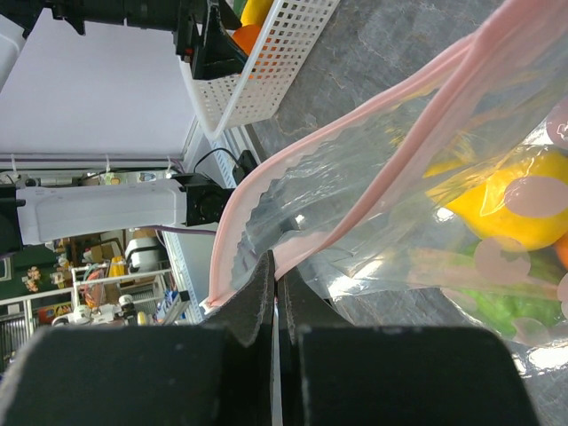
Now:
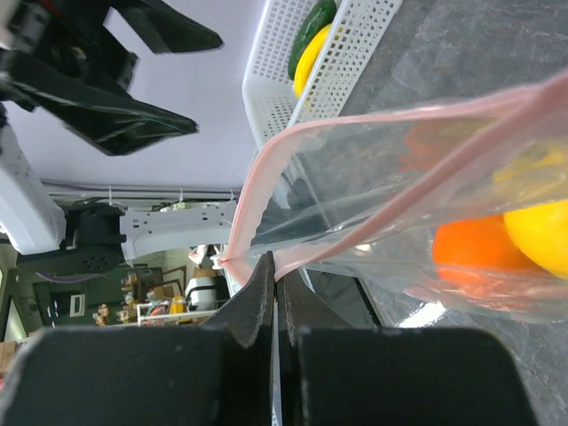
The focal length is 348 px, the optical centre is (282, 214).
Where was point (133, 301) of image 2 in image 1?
[67, 263]
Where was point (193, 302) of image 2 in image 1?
[134, 264]
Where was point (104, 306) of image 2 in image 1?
[34, 269]
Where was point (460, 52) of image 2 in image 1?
[445, 18]
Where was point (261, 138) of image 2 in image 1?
[200, 105]
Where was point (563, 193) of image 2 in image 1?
out of view
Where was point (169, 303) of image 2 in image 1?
[107, 266]
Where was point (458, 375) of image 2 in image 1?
on the gripper
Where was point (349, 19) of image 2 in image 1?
out of view
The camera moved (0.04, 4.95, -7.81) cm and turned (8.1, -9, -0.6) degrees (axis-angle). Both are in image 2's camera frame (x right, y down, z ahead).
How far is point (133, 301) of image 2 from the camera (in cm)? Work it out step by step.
In image 1: (67, 263)
Lens distortion: small
Corrected for the turn = (67, 263) rotated by (-8.1, 9, 0.6) degrees = (131, 307)
Disparity in y = 307 - 301 = 6 px, too small to triangulate
Depth ≈ 418.3 cm
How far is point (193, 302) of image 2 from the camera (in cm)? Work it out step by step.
In image 1: (134, 264)
Lens distortion: small
Corrected for the turn = (134, 264) rotated by (-8.1, 9, 0.6) degrees = (191, 310)
Disparity in y = 310 - 302 = 8 px, too small to triangulate
Depth ≈ 311.4 cm
